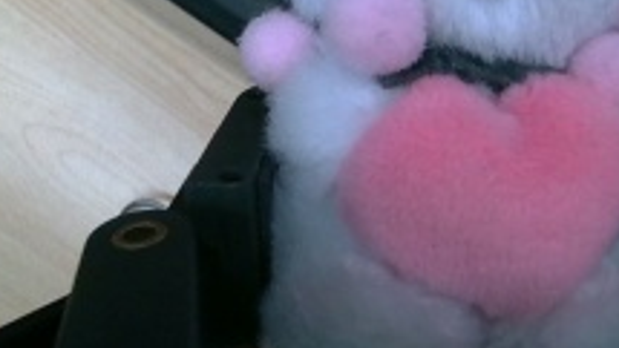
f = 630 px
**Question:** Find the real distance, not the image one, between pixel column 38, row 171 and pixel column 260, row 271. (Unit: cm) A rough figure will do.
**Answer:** Around 27 centimetres.

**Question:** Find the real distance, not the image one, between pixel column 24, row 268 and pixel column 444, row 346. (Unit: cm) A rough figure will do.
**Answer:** Around 29 centimetres.

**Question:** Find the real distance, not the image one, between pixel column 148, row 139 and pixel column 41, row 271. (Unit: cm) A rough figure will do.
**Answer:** Around 8 centimetres.

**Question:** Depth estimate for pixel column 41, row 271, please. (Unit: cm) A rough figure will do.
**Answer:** Close to 32 centimetres.

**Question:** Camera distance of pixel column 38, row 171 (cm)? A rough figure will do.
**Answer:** Looks like 31 centimetres.

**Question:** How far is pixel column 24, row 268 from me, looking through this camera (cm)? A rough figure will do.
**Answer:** Looks like 32 centimetres.

